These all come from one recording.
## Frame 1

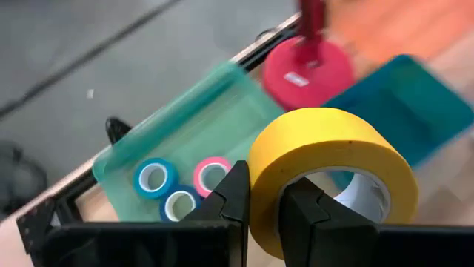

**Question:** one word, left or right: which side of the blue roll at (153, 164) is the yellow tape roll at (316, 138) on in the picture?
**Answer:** right

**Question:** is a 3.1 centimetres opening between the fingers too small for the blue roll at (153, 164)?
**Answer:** yes

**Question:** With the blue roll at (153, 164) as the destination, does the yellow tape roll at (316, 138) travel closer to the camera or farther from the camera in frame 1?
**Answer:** farther

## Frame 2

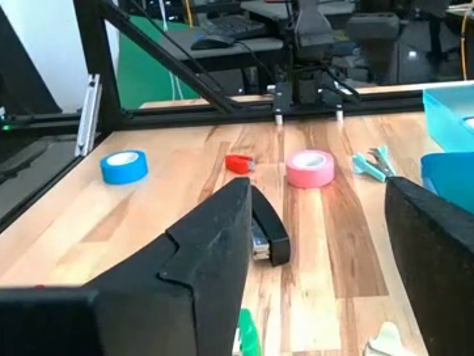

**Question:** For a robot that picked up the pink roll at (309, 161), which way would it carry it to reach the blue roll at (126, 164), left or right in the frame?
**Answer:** left

